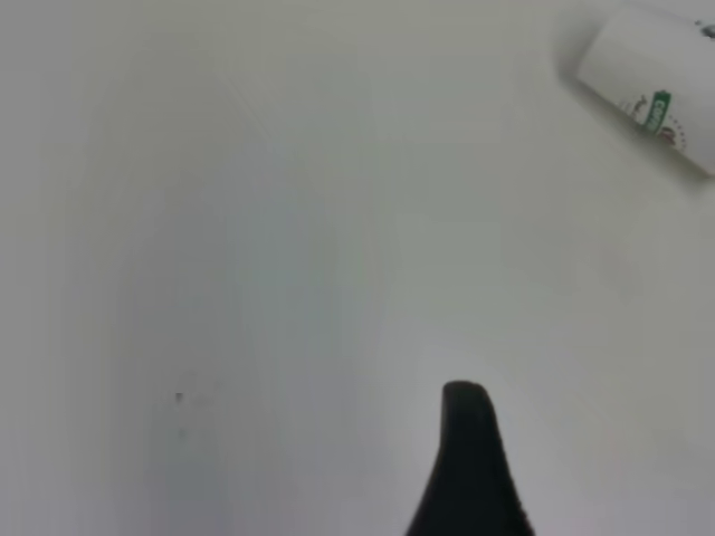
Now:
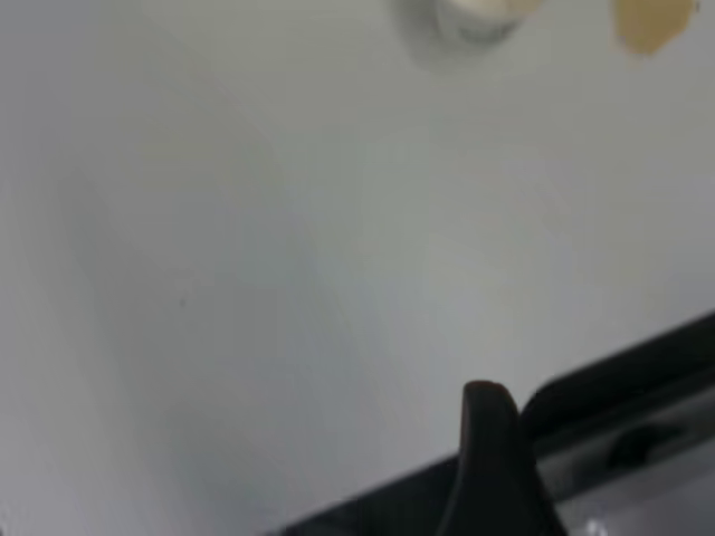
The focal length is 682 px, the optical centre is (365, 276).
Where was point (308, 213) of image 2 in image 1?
[377, 347]
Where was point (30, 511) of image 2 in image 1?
out of view
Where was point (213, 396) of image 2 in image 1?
out of view
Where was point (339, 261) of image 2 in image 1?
[400, 419]
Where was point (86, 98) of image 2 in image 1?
[152, 146]
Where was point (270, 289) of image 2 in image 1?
[303, 432]
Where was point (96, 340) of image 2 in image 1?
[57, 440]
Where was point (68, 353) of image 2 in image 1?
[15, 448]
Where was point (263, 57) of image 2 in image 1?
[370, 155]
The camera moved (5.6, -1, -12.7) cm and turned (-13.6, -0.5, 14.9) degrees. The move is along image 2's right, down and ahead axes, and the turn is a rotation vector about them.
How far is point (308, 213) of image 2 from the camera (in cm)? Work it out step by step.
In image 1: (377, 347)
Lens distortion: small
With the camera's turn undone = (377, 347) rotated by (13.6, 0.5, -14.9) degrees = (380, 180)
Parallax in x = 380 - 308 = 72 px
Pixels from centre = 380 - 365 = 15 px
Depth = (focal length * move right - pixels from centre * move ahead) / parallax = (682 * 5.6 - 15 * (-12.7)) / 72 = (3819.2 - (-190.5)) / 72 = 4009.7 / 72 = 55.7 cm
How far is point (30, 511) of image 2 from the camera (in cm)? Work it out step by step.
In image 1: out of view, so can't triangulate
Depth by eye ~ 55.1 cm
